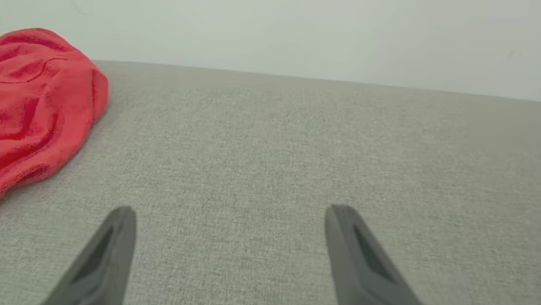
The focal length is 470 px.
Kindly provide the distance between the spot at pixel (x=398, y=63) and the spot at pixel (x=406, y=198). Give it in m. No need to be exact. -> 0.39 metres.
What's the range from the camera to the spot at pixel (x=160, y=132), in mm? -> 338 millimetres.
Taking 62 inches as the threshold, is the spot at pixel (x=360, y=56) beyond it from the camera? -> No.
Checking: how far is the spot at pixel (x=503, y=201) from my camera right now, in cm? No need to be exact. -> 29 centimetres.
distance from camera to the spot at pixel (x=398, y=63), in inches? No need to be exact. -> 25 inches.
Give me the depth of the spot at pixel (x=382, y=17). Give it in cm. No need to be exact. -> 62 centimetres.
